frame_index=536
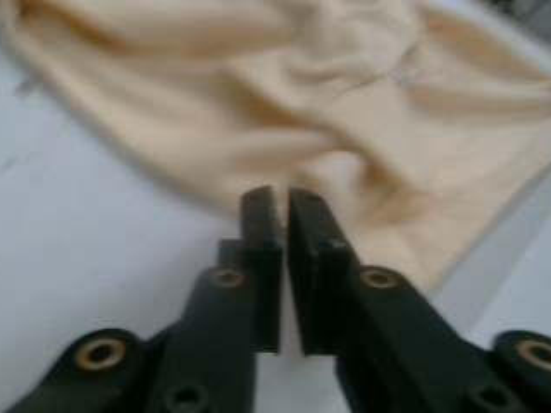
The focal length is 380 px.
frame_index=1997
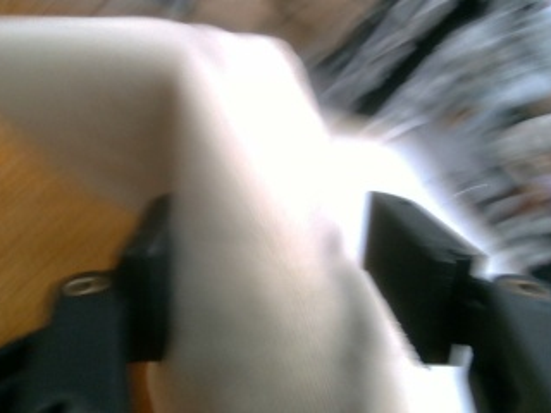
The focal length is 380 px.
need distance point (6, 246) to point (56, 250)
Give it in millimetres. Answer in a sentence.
Point (56, 250) lies at a distance from point (6, 246) of about 26 mm.

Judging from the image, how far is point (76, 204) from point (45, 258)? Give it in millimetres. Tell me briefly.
Between point (76, 204) and point (45, 258), the distance is 45 mm.

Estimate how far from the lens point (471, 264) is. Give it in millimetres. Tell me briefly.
From the lens, point (471, 264) is about 77 mm away.

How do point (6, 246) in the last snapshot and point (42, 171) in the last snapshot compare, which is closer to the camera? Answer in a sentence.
Between point (6, 246) in the last snapshot and point (42, 171) in the last snapshot, the one closer to the camera is point (6, 246) in the last snapshot.

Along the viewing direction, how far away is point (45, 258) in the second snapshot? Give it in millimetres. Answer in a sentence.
From the lens, point (45, 258) in the second snapshot is about 205 mm away.

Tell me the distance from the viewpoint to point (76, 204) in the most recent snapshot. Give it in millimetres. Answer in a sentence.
In camera coordinates, point (76, 204) in the most recent snapshot has a depth of 236 mm.

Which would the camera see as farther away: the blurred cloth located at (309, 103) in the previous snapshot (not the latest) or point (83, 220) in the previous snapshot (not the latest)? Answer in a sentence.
Between the blurred cloth located at (309, 103) in the previous snapshot (not the latest) and point (83, 220) in the previous snapshot (not the latest), the object deeper in the scene is the blurred cloth located at (309, 103) in the previous snapshot (not the latest).

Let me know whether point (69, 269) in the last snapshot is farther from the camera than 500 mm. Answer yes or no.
No

